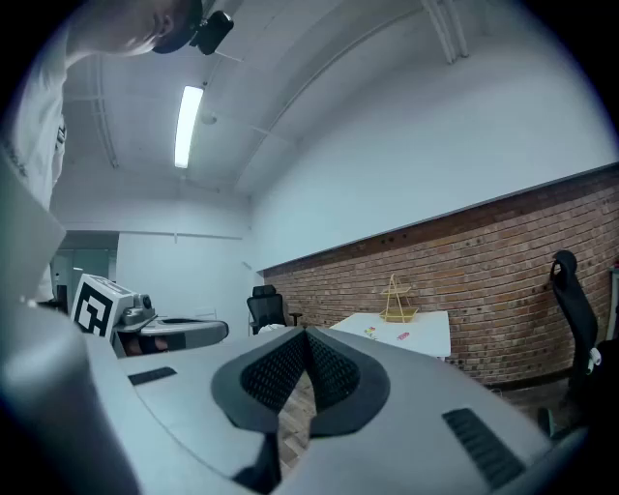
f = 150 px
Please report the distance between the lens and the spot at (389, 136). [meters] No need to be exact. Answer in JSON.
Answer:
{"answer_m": 1.0}
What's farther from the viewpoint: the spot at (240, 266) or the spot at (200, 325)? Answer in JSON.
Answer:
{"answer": "spot at (240, 266)"}
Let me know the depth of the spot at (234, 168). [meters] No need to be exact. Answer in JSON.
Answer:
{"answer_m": 2.3}
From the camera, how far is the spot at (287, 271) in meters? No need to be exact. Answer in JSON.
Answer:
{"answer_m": 2.2}
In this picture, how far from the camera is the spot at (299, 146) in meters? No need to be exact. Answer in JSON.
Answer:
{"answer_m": 1.9}
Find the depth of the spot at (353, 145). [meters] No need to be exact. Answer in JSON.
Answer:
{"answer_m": 1.2}
